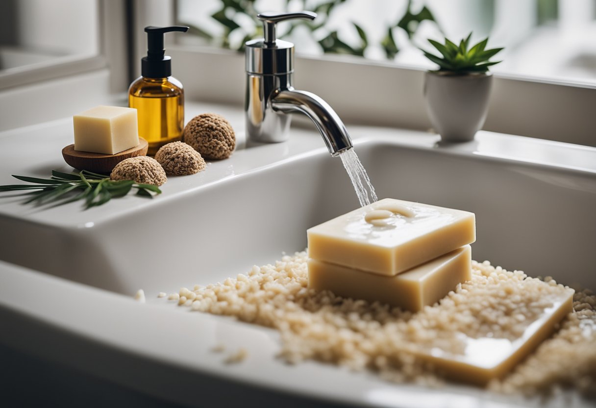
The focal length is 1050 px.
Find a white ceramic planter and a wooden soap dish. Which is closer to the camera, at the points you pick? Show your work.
White ceramic planter: at (457, 103), depth: about 121.0 cm
Wooden soap dish: at (101, 158), depth: about 107.8 cm
Compare the depths: 107.8 < 121.0
Closer: wooden soap dish
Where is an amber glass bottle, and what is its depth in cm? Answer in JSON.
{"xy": [158, 93], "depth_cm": 115.7}
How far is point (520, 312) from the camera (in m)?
0.913
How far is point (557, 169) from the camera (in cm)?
112.2
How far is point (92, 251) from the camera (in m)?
0.967
